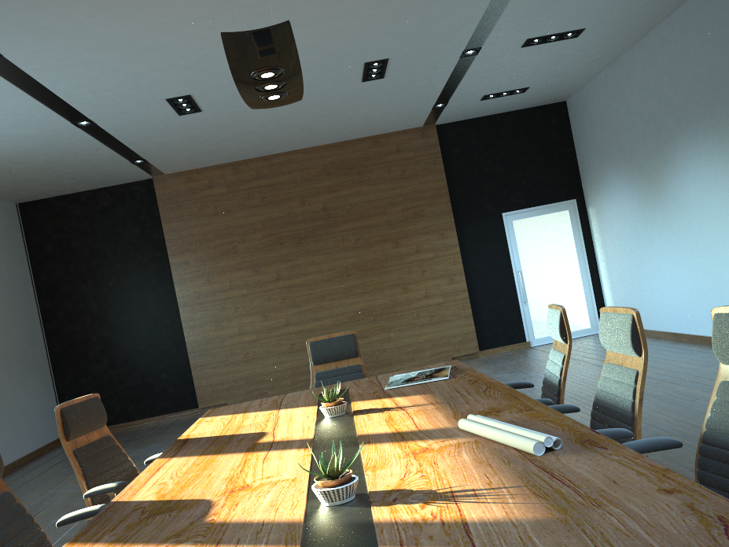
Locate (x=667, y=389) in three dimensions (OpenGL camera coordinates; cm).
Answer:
(272, -105, -623)

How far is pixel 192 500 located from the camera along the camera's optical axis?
2452 mm

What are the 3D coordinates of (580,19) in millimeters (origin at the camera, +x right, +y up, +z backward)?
(2231, 2617, -7309)

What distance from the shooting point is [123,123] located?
773cm

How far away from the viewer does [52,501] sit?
6.55 metres

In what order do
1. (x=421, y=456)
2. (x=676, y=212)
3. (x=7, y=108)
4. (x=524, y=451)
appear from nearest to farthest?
(x=524, y=451) < (x=421, y=456) < (x=7, y=108) < (x=676, y=212)

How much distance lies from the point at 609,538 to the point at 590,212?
10.1 m

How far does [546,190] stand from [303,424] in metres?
8.45

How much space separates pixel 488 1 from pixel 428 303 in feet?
17.6

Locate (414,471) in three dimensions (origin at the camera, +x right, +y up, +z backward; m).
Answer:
(0.17, -0.65, -2.27)

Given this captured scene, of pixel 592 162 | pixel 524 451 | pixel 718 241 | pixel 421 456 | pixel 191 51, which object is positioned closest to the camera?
pixel 524 451

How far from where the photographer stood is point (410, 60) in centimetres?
753

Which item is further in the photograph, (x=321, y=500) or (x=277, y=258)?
(x=277, y=258)

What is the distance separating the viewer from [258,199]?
1076 centimetres

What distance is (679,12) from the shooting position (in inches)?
298

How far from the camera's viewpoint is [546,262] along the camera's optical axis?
36.3 feet

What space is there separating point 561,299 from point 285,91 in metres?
8.22

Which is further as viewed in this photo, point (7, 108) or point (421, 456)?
point (7, 108)

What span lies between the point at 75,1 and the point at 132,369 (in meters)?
6.94

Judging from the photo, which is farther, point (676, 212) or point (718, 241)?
point (676, 212)

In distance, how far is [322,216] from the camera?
1080 centimetres

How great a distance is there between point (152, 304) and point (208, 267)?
1049mm

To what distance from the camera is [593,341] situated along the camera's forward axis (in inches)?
402
